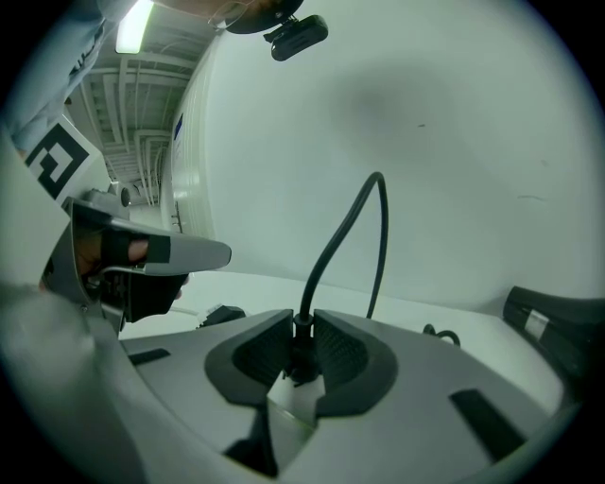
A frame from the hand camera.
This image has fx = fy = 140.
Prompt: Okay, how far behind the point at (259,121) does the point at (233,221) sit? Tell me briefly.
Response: Close to 14.1 centimeters.

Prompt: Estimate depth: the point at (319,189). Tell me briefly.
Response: It's roughly 24.0 centimeters from the lens.

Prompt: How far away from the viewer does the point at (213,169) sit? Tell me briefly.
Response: Somewhere near 39.5 centimeters.

